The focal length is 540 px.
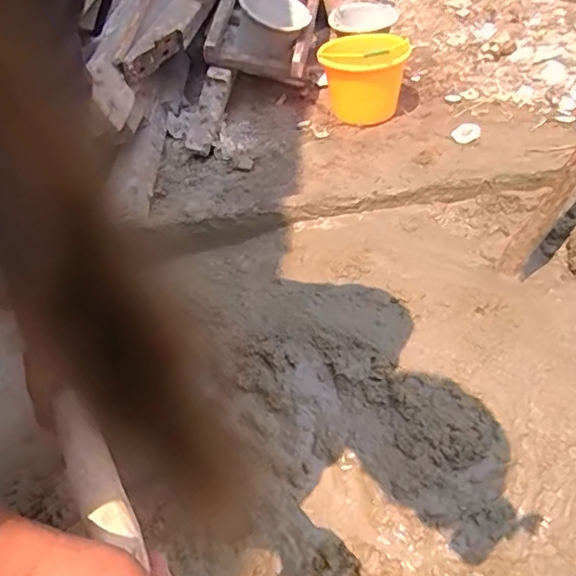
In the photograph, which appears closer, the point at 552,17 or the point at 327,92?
the point at 327,92

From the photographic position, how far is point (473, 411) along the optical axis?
0.812 metres

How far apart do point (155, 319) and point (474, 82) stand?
142.1 cm

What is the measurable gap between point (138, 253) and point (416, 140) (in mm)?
951

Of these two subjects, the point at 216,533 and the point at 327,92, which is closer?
the point at 216,533

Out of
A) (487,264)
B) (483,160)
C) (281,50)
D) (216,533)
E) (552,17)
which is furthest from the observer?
(552,17)

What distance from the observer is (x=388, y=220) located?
4.087 ft

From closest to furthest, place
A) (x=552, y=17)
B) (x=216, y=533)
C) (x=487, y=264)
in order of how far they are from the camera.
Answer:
1. (x=216, y=533)
2. (x=487, y=264)
3. (x=552, y=17)

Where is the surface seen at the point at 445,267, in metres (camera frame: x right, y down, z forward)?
(0.312, -0.040, 1.075)

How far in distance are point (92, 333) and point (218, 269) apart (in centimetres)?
34.0

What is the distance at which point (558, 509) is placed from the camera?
78.4 cm

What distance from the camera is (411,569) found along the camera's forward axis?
28.49 inches

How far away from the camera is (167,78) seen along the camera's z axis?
196.8cm

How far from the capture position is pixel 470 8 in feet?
7.491

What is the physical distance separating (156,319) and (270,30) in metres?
1.202

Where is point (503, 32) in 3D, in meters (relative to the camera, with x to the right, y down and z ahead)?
(0.838, -0.992, 2.112)

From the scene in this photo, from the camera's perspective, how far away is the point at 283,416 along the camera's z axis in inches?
34.93

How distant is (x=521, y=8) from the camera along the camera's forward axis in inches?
89.94

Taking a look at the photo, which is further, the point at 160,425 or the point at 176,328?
the point at 176,328

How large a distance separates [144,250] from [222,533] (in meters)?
0.716

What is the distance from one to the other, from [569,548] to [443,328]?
0.363 m

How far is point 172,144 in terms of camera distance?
1812 mm

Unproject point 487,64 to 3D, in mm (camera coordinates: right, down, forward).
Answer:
(714, -802, 1951)
